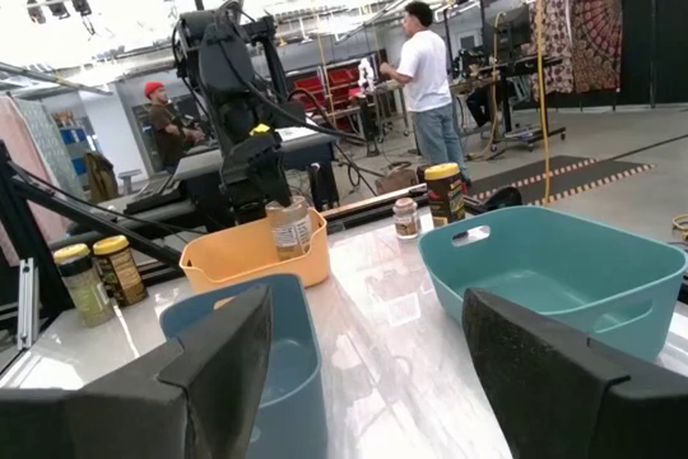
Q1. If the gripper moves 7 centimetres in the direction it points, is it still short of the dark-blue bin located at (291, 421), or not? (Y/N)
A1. Y

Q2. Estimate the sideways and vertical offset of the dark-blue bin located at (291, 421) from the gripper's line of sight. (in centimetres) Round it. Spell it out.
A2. left: four centimetres; down: sixteen centimetres

